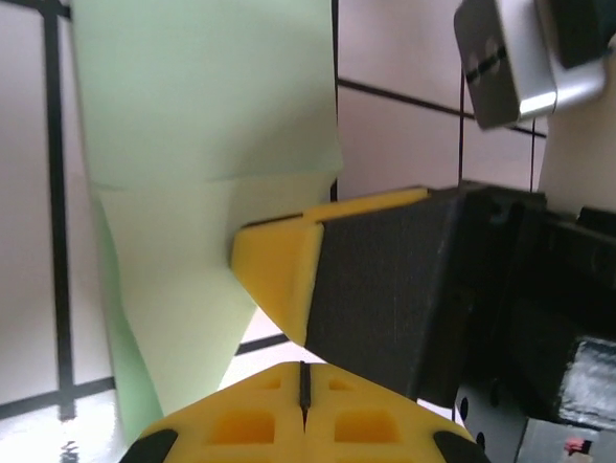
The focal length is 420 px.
Prompt: In terms of depth, which comes first from the camera: point (510, 339) or the paper @ (197, 94)?
Response: Point (510, 339).

Prompt: In terms of depth, which comes first from the camera: point (83, 344) or point (335, 182)?
Response: Point (83, 344).

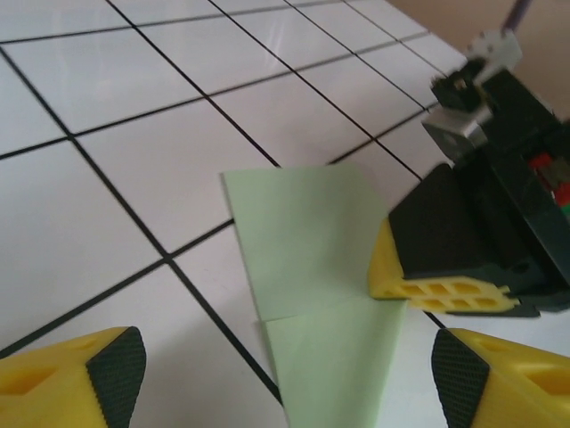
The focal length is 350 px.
Prompt: In terms of depth, which comes first from the camera: point (142, 191) or point (194, 26)?
Response: Point (142, 191).

Prompt: In terms of depth, which comes first from the camera: point (458, 357) or point (135, 127)?
Response: Point (458, 357).

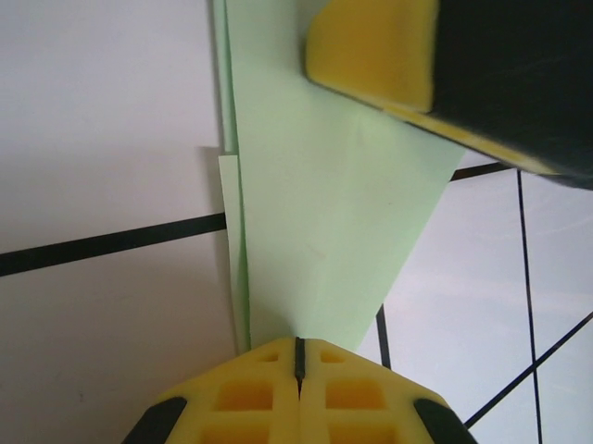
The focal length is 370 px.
Prompt: In terms of depth, which comes first from the camera: point (492, 383) or the paper @ (325, 203)?
Response: The paper @ (325, 203).

Prompt: In terms of depth, which comes first from the camera: point (94, 223) or point (442, 308)?
Response: Point (94, 223).

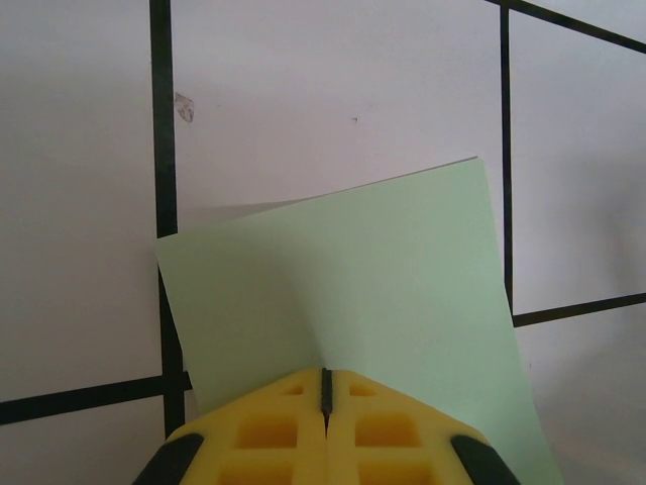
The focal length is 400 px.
Prompt: In terms of depth, which comes first from the camera: point (575, 17) or the sheet @ (353, 282)?
Response: The sheet @ (353, 282).

Prompt: In terms of depth, which comes first from the camera: point (609, 183) or point (271, 149)?
Response: Point (271, 149).

